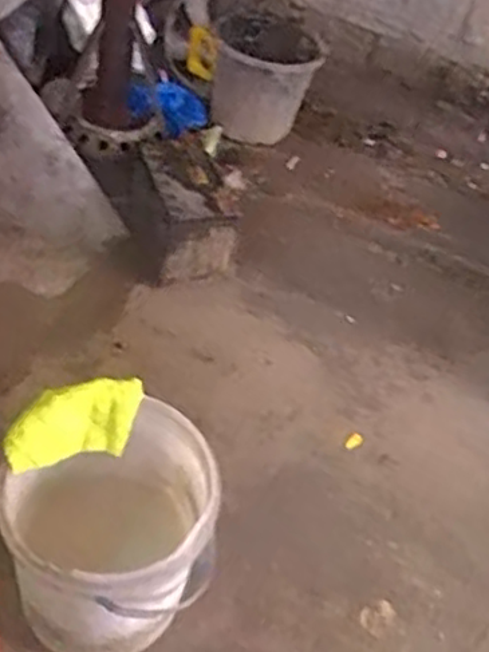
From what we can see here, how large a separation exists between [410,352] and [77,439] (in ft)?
2.69

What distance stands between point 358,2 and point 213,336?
110.2 centimetres

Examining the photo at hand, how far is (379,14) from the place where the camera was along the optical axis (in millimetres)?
2190

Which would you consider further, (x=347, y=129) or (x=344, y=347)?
(x=347, y=129)

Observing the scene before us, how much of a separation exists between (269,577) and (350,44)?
1.54 meters

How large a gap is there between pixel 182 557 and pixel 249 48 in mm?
1470

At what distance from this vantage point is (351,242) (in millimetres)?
2058

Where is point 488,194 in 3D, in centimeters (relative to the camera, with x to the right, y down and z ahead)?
(68.9, -37.1, 226.4)

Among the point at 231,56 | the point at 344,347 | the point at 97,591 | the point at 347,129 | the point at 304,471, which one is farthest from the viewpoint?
the point at 347,129

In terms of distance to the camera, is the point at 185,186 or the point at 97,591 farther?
the point at 185,186

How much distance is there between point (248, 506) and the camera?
4.946 ft

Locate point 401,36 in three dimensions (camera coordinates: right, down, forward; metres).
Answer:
(0.439, -0.808, 2.194)

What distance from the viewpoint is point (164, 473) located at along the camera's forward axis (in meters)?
1.34

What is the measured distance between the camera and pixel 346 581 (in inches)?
56.32

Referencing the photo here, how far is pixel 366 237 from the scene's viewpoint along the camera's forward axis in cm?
206.2

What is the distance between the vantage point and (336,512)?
152.0 cm

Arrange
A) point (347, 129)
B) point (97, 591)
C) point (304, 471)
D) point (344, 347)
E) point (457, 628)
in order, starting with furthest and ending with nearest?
point (347, 129) > point (344, 347) > point (304, 471) > point (457, 628) > point (97, 591)

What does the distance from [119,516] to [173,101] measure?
102.1 cm

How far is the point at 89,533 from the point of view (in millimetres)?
1407

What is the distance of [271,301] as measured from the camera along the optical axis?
178.2 cm

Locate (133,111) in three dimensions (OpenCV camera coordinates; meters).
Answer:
(-0.267, -0.511, 1.897)

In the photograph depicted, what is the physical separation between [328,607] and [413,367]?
0.55m

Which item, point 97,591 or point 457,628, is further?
point 457,628
